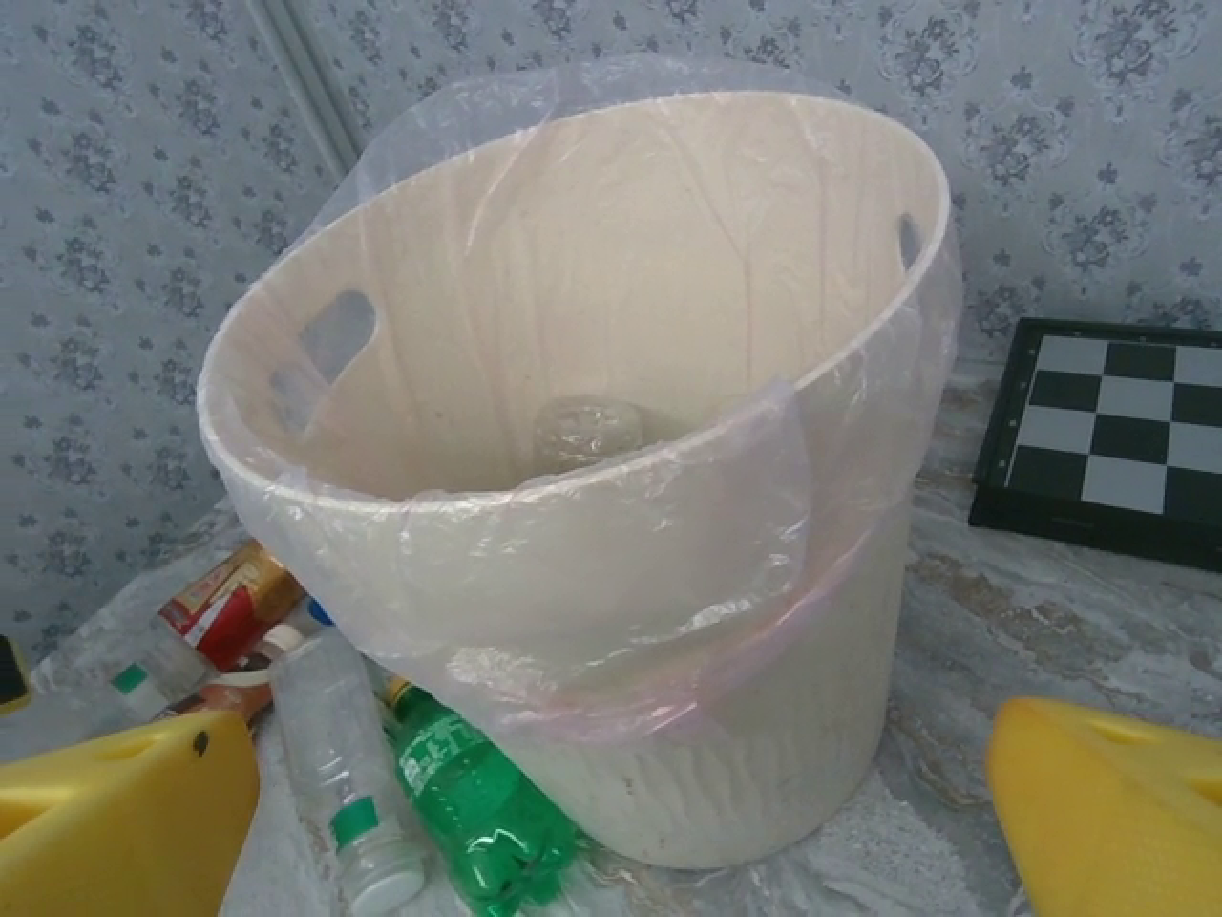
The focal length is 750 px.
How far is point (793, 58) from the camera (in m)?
0.538
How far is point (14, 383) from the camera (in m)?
0.619
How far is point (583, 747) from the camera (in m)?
0.269
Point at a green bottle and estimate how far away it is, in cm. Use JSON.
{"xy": [468, 803], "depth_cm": 37.7}
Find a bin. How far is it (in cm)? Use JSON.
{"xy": [631, 574], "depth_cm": 17.9}
